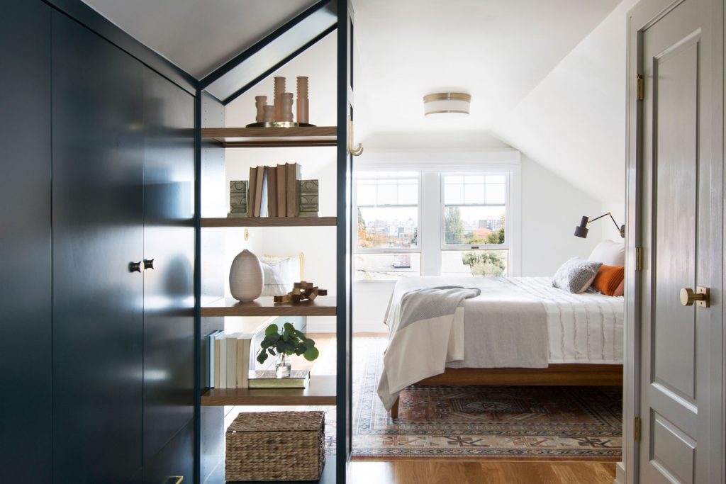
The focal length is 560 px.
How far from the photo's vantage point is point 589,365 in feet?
12.1

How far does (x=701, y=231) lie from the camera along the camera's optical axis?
1.90 meters

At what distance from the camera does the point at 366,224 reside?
6.98m

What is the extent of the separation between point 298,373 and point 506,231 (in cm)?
471

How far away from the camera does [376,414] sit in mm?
3768

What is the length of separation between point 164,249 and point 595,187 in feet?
17.0

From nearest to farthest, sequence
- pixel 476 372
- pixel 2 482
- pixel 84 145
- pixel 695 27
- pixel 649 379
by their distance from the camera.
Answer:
pixel 2 482 → pixel 84 145 → pixel 695 27 → pixel 649 379 → pixel 476 372

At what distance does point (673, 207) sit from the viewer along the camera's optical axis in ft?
7.06

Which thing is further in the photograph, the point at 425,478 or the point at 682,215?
the point at 425,478

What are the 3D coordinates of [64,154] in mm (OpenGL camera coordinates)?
(-797, 234, -1495)

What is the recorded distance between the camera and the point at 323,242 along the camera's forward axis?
265 inches

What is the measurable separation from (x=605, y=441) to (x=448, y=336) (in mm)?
1085

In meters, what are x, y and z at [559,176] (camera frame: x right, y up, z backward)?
(2.35, 0.78, -6.70)

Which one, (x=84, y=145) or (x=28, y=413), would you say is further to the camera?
(x=84, y=145)

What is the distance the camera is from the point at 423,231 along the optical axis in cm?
689

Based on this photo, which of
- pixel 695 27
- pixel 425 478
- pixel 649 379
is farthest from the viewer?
pixel 425 478

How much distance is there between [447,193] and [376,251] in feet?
3.73

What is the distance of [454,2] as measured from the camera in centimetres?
270

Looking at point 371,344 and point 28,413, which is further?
point 371,344

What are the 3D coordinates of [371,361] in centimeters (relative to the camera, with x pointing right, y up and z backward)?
(8, -112, -524)

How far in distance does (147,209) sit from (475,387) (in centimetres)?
317

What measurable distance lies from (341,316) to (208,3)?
1.38m

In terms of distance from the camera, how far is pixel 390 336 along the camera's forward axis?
3994 millimetres
